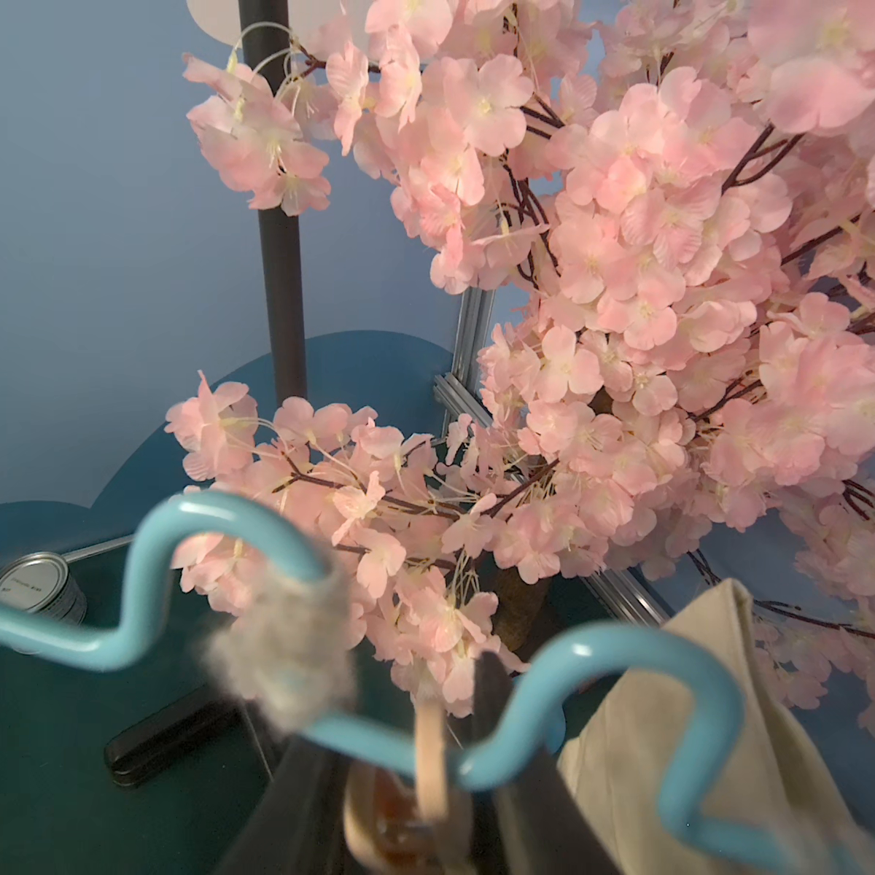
- On the wrist camera, does the arm need to shift up or down to be pointed dead at the wavy bar at pixel x=160, y=545?
- Nudge it up.
- left or right to line up w/ the wavy bar at pixel x=160, y=545?
- The answer is left.
- For this image, determine the depth of the wavy bar at pixel x=160, y=545.
- I'd estimate 6.7 centimeters.
